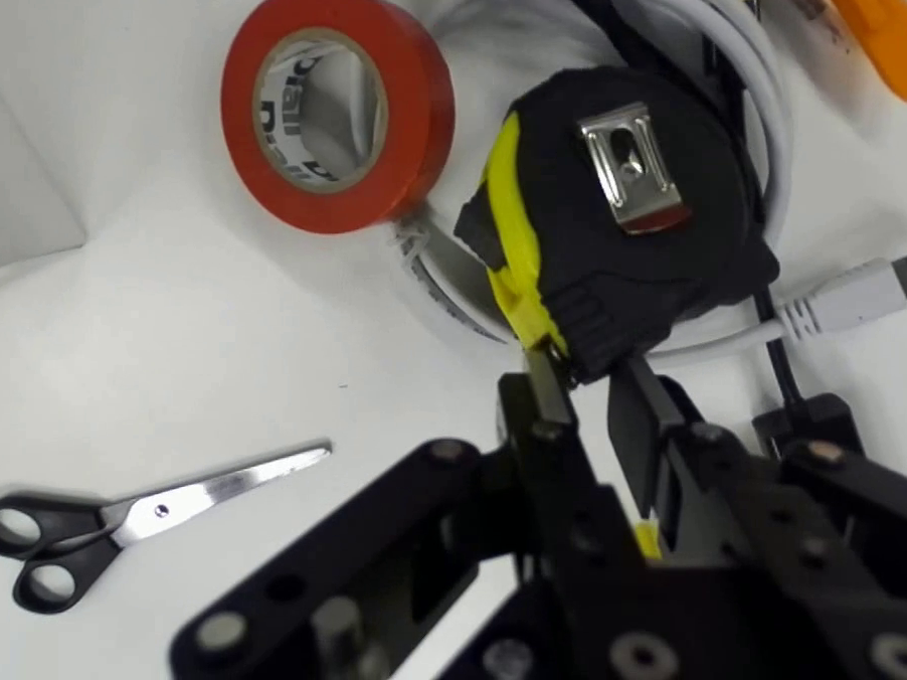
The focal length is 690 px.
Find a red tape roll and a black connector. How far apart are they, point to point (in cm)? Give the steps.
Red tape roll: at (420, 126), depth ≈ 17.9 cm
Black connector: at (807, 427), depth ≈ 21.6 cm
Offset in the image plane ≈ 14.7 cm
Depth offset = 21.6 − 17.9 = 3.7 cm
Straight-line distance = √(offset in the image plane² + depth offset²) = √(14.7² + 3.7²) = 15.2 cm
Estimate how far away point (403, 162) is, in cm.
18.2
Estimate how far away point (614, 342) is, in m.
0.155
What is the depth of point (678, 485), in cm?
12.4
